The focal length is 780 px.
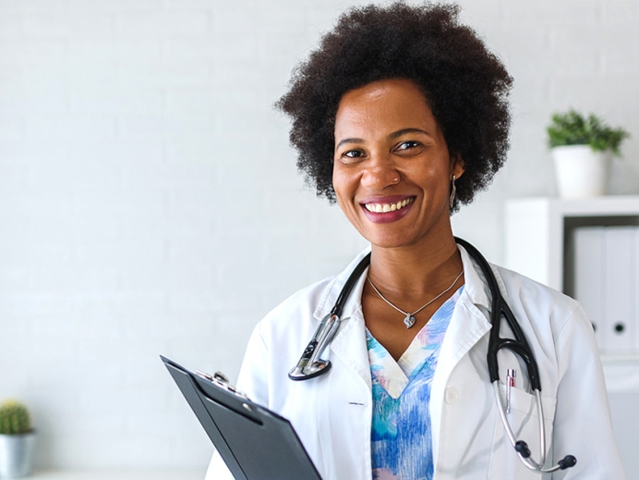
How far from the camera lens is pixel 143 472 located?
102 inches

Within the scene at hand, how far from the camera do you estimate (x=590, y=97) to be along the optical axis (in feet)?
8.19

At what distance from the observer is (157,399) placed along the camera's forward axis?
2581 mm

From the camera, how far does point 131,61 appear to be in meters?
2.55

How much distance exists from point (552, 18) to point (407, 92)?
4.58ft

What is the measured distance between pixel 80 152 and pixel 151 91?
1.02 feet

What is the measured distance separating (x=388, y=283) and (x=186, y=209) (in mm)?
1303

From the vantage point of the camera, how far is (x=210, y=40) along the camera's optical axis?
8.33 ft

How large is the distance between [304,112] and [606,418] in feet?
2.46

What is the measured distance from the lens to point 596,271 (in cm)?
220

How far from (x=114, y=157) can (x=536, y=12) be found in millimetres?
1443

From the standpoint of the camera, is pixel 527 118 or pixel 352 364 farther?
pixel 527 118

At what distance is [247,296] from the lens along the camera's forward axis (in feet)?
8.39

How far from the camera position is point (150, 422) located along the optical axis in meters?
2.59

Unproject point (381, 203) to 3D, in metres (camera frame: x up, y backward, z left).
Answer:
(0.06, -1.27, -0.10)

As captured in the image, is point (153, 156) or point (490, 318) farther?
point (153, 156)

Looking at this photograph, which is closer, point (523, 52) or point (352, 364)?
point (352, 364)

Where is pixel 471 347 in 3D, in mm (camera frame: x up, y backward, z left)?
(-170, -1243, -241)

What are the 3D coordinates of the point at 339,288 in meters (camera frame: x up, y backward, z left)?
(-0.09, -1.41, -0.04)

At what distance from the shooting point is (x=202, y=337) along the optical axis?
2564 mm

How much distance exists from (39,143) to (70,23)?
41 cm
